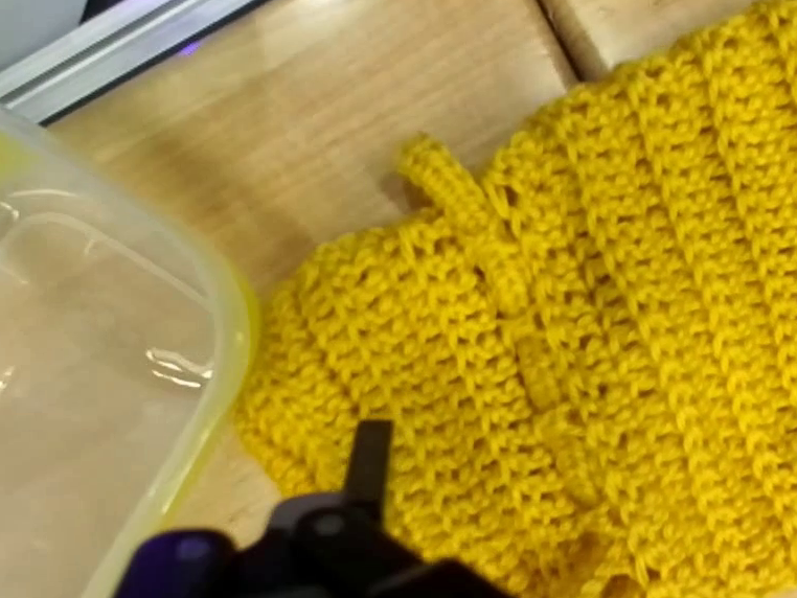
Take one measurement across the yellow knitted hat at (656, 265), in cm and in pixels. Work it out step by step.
Physical size ~ 15.9 cm
Opposite edges: (595, 84), (767, 593)
Apparent size = sqrt((767 - 595)**2 + (593 - 84)**2) = 537 px
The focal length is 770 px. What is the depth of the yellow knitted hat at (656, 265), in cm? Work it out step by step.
Distance = focal length * physical size / apparent size = 770 * 15.9 / 537 = 22.8 cm
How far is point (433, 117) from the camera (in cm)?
24.4
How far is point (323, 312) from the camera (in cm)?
22.2
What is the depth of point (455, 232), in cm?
22.4
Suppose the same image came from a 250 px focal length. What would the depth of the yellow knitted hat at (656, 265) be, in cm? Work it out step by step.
Distance = focal length * physical size / apparent size = 250 * 15.9 / 537 = 7.4 cm
